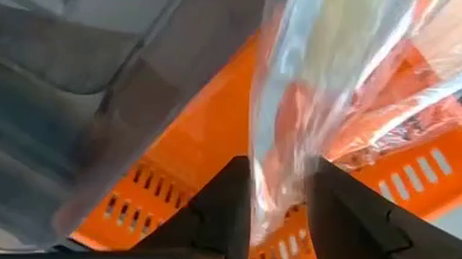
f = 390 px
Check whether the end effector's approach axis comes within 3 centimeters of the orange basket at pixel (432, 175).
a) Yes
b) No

b)

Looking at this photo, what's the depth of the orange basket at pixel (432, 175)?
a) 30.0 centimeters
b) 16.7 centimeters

b)

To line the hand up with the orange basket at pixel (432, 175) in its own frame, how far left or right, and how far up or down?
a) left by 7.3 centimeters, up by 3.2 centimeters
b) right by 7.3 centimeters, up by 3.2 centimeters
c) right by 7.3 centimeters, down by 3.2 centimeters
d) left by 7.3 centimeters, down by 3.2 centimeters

c)

